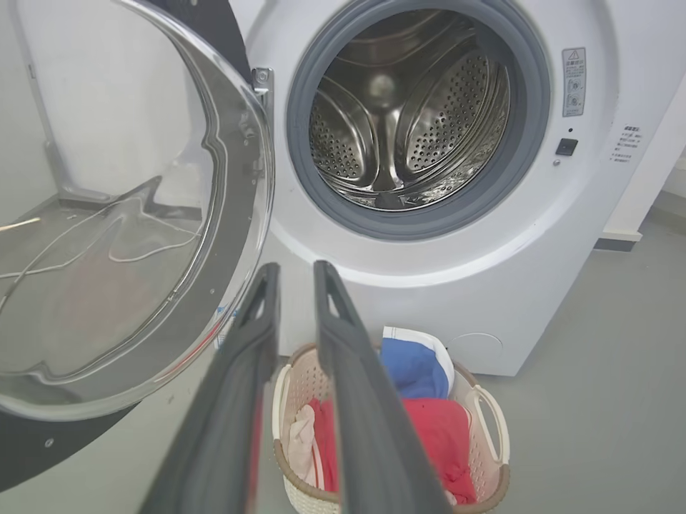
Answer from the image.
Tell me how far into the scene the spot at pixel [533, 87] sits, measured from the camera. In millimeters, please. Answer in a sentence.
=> Seen from the camera, the spot at pixel [533, 87] lies at a depth of 435 millimetres.
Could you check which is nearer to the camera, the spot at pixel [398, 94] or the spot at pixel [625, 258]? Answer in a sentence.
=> Of the spot at pixel [398, 94] and the spot at pixel [625, 258], the lower depth value goes to the spot at pixel [398, 94].
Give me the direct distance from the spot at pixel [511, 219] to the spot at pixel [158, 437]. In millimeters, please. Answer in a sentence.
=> Going straight from the spot at pixel [511, 219] to the spot at pixel [158, 437] covers 664 millimetres.
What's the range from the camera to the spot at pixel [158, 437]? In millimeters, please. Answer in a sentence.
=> The z-distance from the camera to the spot at pixel [158, 437] is 560 millimetres.
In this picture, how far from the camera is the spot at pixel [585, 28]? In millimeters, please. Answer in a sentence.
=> Along the camera's viewing axis, the spot at pixel [585, 28] is 398 millimetres out.
